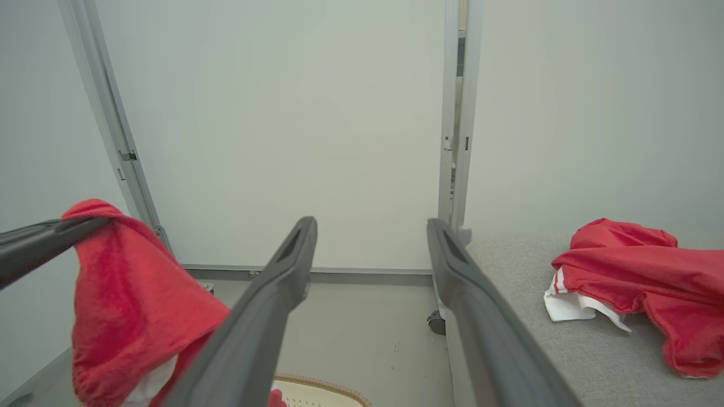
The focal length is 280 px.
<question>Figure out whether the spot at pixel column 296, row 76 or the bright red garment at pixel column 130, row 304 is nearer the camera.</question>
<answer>It's the bright red garment at pixel column 130, row 304.</answer>
